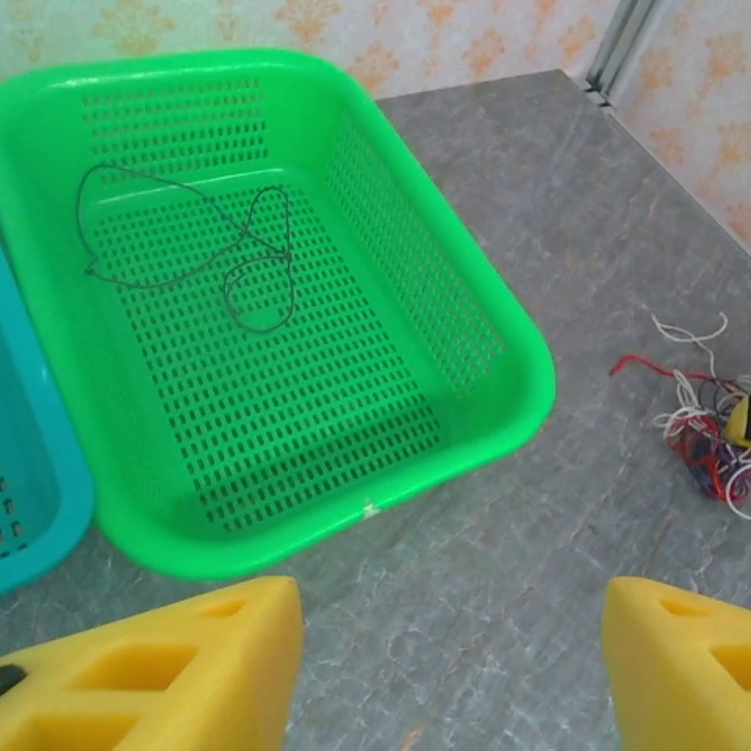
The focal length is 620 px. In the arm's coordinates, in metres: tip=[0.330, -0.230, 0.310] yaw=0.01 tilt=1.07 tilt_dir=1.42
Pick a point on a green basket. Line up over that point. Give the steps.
Green basket: pixel (285, 340)
Going straight down, the gripper lands at: (306, 736)
Error right in the image ~ -0.045 m
Error up in the image ~ 0.252 m
Image right, in the arm's axes = (cos(yaw), sin(yaw)) = (cos(0.01), sin(0.01)) = (1.000, 0.010)
Image up, in the arm's axes = (-sin(yaw), cos(yaw)) = (-0.010, 1.000)
Move = error right * image right + error up * image up = -0.045 * (1.000, 0.010) + 0.252 * (-0.010, 1.000) = (-0.048, 0.252) m
Target = tip + move = (0.330, -0.230) + (-0.048, 0.252) = (0.282, 0.022) m
Length of the move = sqrt((-0.048)**2 + 0.252**2) = 0.257 m
Lined up before the move (within 0.02 m)? 0.257 >= 0.02, so no
